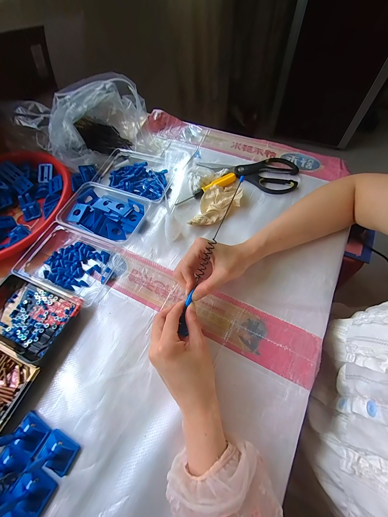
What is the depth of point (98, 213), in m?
0.41
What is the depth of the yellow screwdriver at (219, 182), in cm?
45.1
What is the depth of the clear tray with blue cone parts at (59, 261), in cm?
39.8
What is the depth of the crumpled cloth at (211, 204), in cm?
43.0
